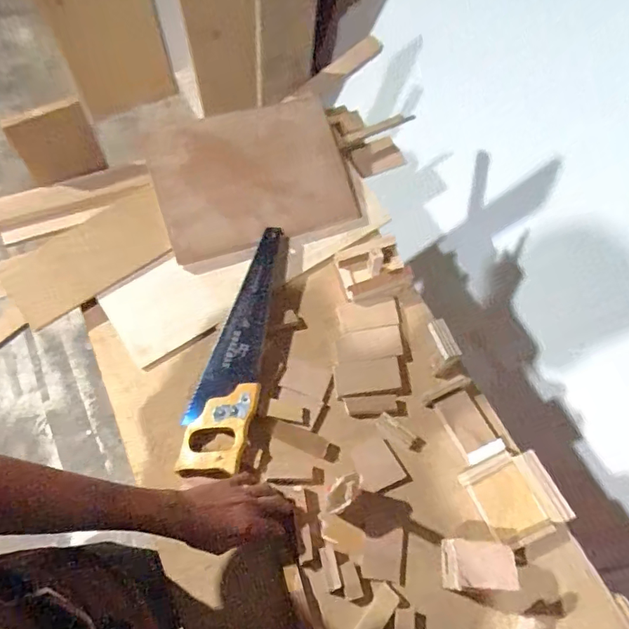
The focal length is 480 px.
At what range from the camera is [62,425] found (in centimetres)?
139.6

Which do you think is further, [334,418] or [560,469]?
[560,469]

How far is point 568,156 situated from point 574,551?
821 millimetres

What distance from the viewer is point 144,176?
805 millimetres

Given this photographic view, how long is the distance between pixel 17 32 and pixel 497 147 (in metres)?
1.587

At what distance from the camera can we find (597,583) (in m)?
0.610

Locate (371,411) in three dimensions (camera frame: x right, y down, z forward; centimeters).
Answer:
(8.2, 14.3, 69.9)

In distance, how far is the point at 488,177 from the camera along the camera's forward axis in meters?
1.208

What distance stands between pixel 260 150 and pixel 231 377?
36.1 cm

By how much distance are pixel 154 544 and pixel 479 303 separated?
96.2 centimetres

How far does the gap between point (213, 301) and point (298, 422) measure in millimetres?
233

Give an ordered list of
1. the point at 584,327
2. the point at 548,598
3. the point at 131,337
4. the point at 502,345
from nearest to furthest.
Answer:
the point at 548,598 < the point at 131,337 < the point at 584,327 < the point at 502,345

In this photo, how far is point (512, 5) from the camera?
1131mm

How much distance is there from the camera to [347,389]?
71.1 centimetres

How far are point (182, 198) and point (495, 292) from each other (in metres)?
0.810

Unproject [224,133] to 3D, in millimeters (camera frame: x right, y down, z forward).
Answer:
(-140, -275, 763)

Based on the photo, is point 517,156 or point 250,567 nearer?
point 250,567

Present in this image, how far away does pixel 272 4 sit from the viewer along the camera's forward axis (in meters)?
0.769

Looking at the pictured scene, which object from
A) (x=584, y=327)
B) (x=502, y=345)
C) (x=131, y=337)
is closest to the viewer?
(x=131, y=337)

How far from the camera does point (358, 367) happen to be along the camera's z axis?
0.729 metres

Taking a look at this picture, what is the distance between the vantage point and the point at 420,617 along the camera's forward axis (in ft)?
1.903

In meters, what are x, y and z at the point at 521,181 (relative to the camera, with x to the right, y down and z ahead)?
(0.460, -0.293, 1.166)

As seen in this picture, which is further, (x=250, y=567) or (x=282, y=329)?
(x=282, y=329)
